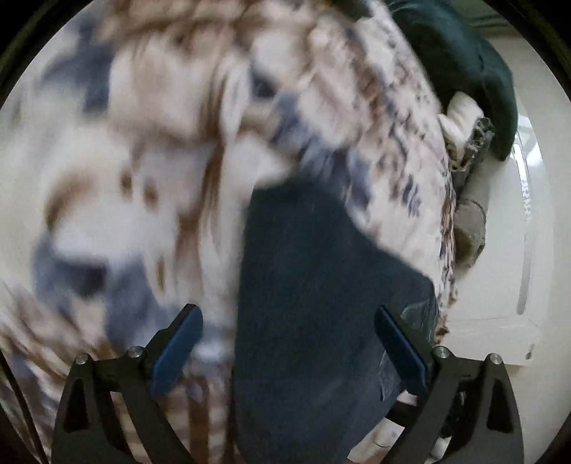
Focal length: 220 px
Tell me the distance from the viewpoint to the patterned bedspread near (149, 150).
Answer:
9.2 centimetres or so.
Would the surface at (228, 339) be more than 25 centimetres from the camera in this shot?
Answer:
no
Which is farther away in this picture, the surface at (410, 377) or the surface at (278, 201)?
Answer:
The surface at (278, 201) is the more distant one.
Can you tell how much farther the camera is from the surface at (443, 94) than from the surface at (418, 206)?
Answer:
Depth difference is 15.6 centimetres.
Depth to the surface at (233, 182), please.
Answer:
About 12.5 centimetres from the camera.
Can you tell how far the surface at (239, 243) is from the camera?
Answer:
About 13.1 centimetres from the camera.
